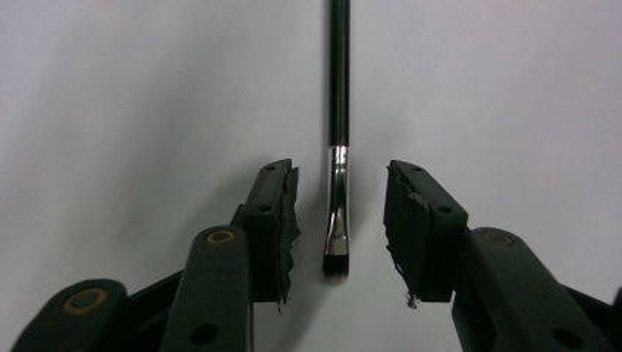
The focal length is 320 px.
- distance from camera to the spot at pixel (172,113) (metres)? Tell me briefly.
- Close to 0.117 m.
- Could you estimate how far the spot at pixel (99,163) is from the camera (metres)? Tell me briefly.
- Estimated at 0.117 m.
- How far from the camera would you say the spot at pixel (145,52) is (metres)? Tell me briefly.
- Approximately 0.114 m.
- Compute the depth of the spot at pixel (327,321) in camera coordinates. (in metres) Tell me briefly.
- Around 0.130 m.
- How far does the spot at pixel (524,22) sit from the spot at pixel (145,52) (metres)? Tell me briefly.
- ~0.146 m
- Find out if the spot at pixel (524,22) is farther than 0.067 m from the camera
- yes
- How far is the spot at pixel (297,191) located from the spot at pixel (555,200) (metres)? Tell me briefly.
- Around 0.109 m.
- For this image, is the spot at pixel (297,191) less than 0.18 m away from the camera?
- yes
